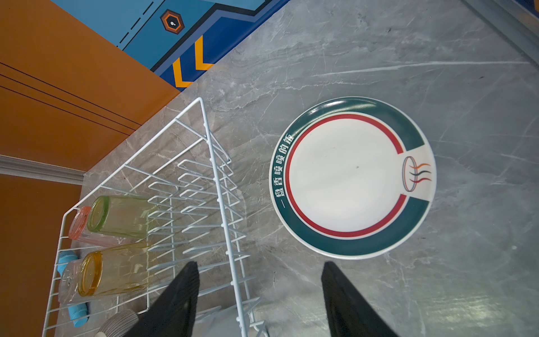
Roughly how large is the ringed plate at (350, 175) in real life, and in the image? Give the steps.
Physical size ≈ 17.8 cm
Edges: (353, 97), (353, 259)
Size in the image = 259 - 97 = 162 px
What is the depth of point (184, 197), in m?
0.41
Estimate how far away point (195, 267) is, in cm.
8.7
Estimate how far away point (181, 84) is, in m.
0.55
